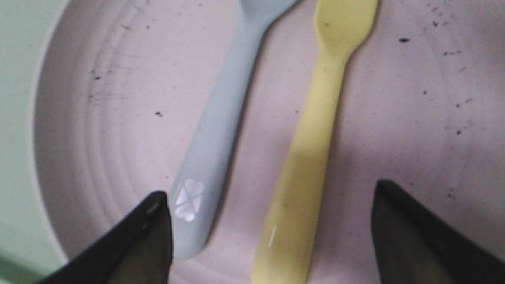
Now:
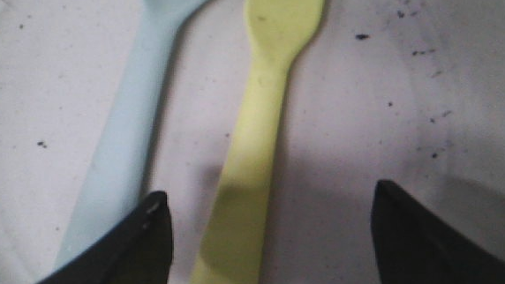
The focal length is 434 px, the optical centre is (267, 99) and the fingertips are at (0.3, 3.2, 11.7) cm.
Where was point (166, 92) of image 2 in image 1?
[253, 78]
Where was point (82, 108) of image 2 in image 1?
[189, 88]
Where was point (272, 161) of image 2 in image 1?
[331, 132]
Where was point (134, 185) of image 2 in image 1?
[228, 146]
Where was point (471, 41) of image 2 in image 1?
[490, 45]
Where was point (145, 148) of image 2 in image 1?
[236, 119]
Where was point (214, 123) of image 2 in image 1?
[287, 102]
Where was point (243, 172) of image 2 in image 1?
[308, 138]
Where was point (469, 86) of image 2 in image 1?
[486, 79]
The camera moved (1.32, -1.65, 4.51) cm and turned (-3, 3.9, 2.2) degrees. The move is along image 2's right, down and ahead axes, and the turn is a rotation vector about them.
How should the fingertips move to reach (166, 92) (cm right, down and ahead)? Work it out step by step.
In image 1: (253, 78)
Lens distortion: small
Without the rotation = (253, 78) rotated by (3, -3.9, -2.2) degrees = (222, 56)
Parallax in x = 222 - 166 = 56 px
Pixels from centre = 222 - 267 = -45 px
Depth = (focal length * move right - pixels from centre * move ahead) / parallax = (434 * 1.32 - (-45) * 4.51) / 56 = (572.88 - (-202.95)) / 56 = 775.83 / 56 = 13.9 cm
Right of the camera = (x - centre x) * depth / focal length = (166 - 267) * 13.9 / 434 = -3.2 cm
Down from the camera = (y - centre y) * depth / focal length = (92 - 99) * 13.9 / 434 = -0.2 cm
From the fingertips = (right, down, depth) - fingertips = (-3.2, -0.2, 13.9) - (0.3, 3.2, 11.7) = (-3.5, -3.4, 2.2) cm
Between the fingers? no
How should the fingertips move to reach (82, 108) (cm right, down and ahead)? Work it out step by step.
In image 1: (189, 88)
Lens distortion: small
Without the rotation = (189, 88) rotated by (3, -3.9, -2.2) degrees = (157, 69)
Parallax in x = 157 - 82 = 75 px
Pixels from centre = 157 - 267 = -110 px
Depth = (focal length * move right - pixels from centre * move ahead) / parallax = (434 * 1.32 - (-110) * 4.51) / 75 = (572.88 - (-496.1)) / 75 = 1068.98 / 75 = 14.3 cm
Right of the camera = (x - centre x) * depth / focal length = (82 - 267) * 14.3 / 434 = -6.1 cm
Down from the camera = (y - centre y) * depth / focal length = (108 - 99) * 14.3 / 434 = 0.3 cm
From the fingertips = (right, down, depth) - fingertips = (-6.1, 0.3, 14.3) - (0.3, 3.2, 11.7) = (-6.4, -2.9, 2.6) cm
Between the fingers? no
